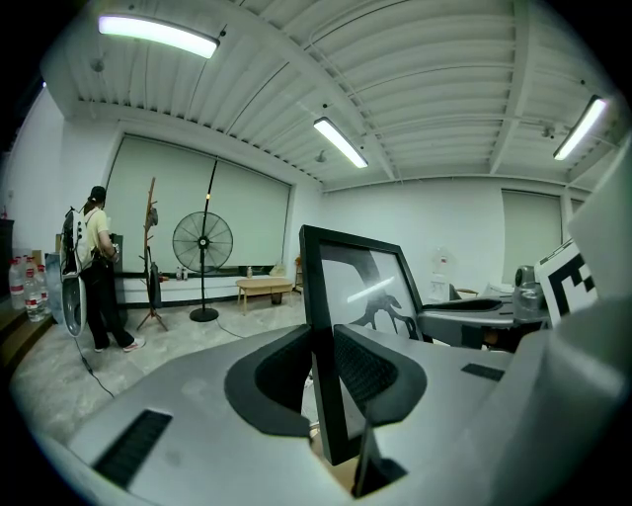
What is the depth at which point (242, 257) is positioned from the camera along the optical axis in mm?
2647

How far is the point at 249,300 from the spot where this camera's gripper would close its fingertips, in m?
2.798

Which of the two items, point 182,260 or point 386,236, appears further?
point 386,236

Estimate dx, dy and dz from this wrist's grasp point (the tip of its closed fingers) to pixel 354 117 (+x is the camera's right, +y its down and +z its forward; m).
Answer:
(0.406, -1.632, 1.225)

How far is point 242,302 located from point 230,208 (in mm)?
1682

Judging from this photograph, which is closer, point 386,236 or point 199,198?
point 199,198

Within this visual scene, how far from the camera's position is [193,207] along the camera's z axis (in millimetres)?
1900

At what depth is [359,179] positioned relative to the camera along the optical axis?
3.092 meters

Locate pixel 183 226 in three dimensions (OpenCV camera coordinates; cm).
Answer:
(-157.1, -32.1, 138.2)

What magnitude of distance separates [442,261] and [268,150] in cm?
367.1

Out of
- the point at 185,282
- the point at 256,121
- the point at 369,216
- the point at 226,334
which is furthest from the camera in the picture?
the point at 369,216

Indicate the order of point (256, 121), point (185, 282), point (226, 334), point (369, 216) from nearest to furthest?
point (226, 334) < point (256, 121) < point (185, 282) < point (369, 216)

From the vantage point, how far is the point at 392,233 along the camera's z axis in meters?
2.745

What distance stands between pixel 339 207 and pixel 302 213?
0.924 m

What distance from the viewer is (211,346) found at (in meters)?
1.149

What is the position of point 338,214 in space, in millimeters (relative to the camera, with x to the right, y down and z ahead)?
(497, -966, 3573)

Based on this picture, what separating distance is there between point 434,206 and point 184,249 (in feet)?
12.699

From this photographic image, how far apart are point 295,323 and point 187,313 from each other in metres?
1.535

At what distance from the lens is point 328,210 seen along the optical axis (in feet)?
12.357

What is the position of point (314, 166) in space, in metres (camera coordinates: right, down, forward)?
(-0.072, -1.878, 2.924)

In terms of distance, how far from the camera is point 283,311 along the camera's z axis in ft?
7.435

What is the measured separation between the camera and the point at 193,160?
1746 millimetres

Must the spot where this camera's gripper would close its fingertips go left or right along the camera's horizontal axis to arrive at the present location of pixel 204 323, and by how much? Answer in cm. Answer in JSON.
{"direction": "left", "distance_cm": 140.5}

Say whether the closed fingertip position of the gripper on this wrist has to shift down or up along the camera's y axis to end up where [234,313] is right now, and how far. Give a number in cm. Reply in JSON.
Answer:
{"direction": "down", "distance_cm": 81.2}

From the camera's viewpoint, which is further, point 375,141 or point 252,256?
point 252,256

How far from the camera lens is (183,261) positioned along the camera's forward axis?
1417mm

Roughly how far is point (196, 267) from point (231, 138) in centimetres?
211.7
